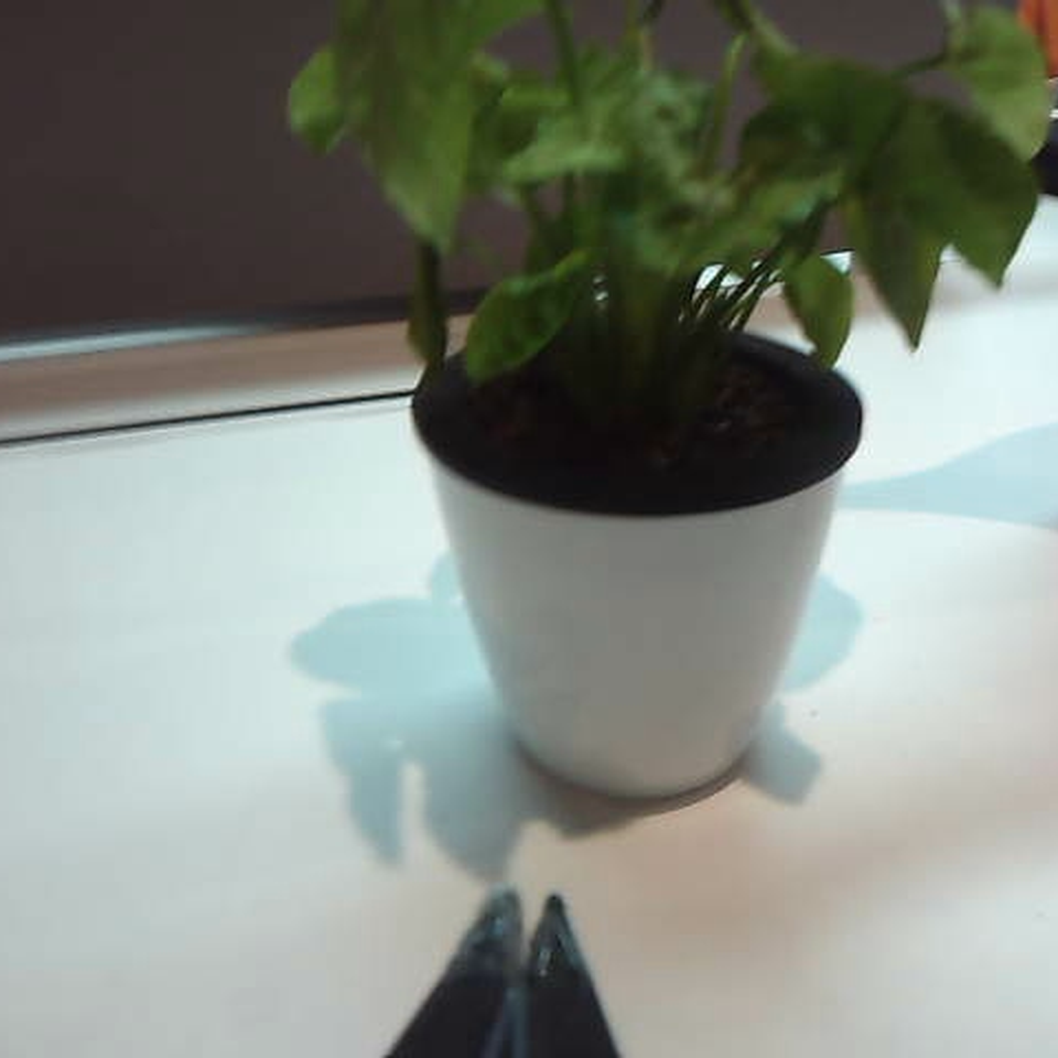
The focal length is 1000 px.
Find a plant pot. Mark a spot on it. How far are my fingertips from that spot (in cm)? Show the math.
Where the fingertips would meet: pixel (529, 932), depth: about 9.5 cm
Plant pot: pixel (635, 596), depth: about 26.1 cm
Forward = object depth - fingertip depth = 26.1 - 9.5 = 16.6 cm
Right of the fingertips: about 1.2 cm
Down from the fingertips: about -2.1 cm
Distance = sqrt(forward^2 + right^2 + down^2) = sqrt(16.6^2 + 1.2^2 + (-2.1)^2) = 16.8 cm
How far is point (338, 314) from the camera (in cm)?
69.3
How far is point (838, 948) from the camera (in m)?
0.283
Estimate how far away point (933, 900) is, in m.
0.298
